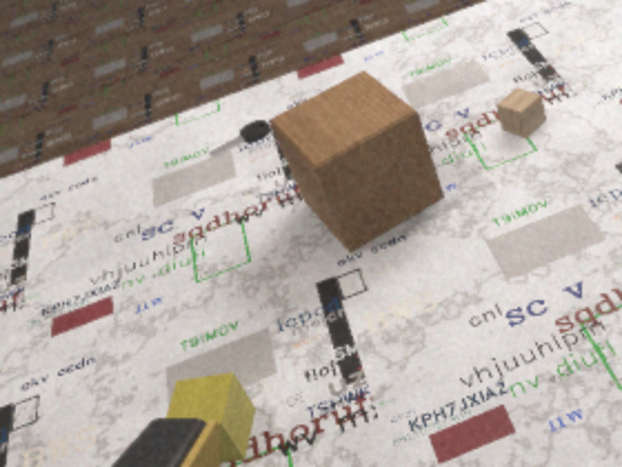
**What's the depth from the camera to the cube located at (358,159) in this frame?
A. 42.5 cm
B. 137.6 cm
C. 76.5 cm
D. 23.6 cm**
A.

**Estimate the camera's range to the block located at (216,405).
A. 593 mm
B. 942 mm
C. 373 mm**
C.

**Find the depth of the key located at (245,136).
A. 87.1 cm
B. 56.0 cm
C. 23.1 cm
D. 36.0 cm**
B.

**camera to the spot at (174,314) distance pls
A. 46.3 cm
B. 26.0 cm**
A.

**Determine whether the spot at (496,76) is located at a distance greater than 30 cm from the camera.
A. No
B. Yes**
B.

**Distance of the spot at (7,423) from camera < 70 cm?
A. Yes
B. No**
A.

